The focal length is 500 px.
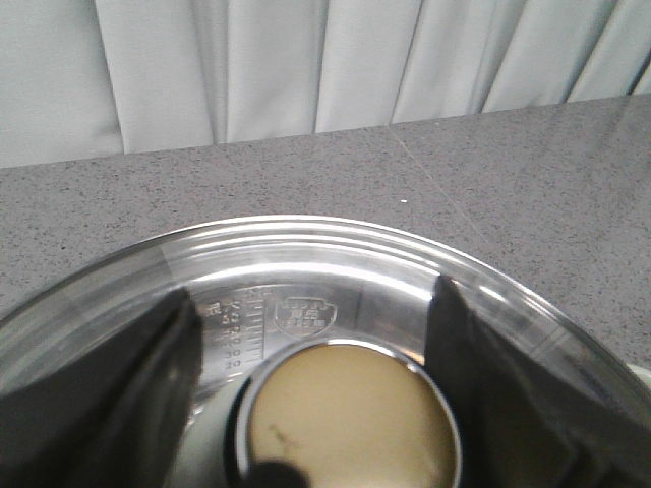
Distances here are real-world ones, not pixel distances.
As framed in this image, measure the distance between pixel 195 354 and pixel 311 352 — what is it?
2.5cm

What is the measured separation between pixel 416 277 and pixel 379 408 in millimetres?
117

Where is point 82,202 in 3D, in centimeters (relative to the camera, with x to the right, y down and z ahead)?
(-19.6, -1.5, 40.5)

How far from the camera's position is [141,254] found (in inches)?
7.53

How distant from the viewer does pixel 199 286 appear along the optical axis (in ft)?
0.649

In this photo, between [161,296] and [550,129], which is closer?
[161,296]

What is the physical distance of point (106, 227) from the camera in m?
0.388

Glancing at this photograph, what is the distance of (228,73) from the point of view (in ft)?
1.465

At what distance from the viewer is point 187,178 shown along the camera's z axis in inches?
17.48

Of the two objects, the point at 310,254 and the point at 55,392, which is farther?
the point at 310,254

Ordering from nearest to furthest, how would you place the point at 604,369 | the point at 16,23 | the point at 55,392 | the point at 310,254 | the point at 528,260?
1. the point at 55,392
2. the point at 604,369
3. the point at 310,254
4. the point at 16,23
5. the point at 528,260

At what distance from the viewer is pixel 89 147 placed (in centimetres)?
44.1

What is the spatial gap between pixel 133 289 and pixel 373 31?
0.368 m

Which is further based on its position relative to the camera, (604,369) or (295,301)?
(295,301)

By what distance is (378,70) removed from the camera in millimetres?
505

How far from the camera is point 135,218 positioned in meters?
0.399

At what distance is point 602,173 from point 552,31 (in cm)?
16.9

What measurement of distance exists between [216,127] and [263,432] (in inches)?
16.83

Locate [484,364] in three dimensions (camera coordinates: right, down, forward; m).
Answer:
(0.029, 0.026, 0.091)

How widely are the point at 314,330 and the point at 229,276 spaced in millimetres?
45

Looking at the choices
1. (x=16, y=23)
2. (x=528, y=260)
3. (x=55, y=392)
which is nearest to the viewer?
(x=55, y=392)

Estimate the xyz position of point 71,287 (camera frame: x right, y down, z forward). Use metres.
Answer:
(-0.089, 0.023, 0.176)

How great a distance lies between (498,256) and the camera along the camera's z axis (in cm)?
41.6
